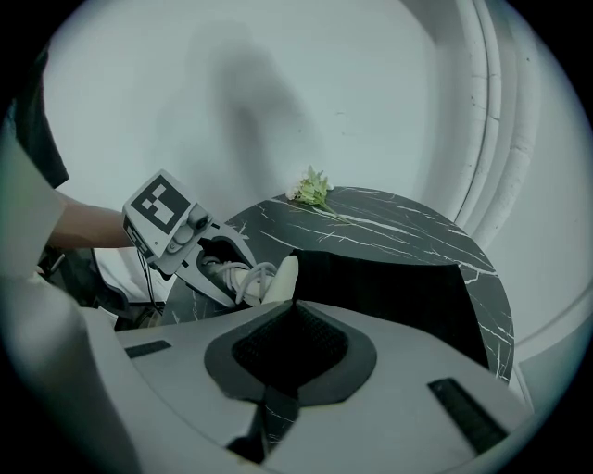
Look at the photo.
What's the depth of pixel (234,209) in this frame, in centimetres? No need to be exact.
54
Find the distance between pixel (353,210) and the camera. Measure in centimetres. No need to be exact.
40
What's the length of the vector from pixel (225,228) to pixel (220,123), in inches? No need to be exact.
16
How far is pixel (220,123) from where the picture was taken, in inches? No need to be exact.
14
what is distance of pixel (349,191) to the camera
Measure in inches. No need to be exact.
21
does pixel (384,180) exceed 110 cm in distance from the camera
no
